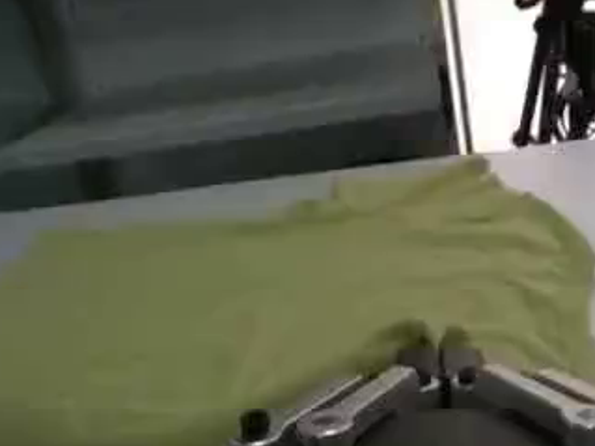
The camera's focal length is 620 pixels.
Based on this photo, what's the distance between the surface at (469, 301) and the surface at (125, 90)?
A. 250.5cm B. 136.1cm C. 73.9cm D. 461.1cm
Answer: B.
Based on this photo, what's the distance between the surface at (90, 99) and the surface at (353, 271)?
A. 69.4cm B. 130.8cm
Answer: B.
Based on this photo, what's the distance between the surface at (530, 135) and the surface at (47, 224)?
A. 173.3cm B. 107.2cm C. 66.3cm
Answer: B.
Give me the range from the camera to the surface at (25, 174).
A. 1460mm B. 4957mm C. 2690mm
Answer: A.
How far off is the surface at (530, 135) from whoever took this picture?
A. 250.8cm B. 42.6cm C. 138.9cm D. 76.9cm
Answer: C.
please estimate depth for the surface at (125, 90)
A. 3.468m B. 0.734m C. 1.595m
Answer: C.
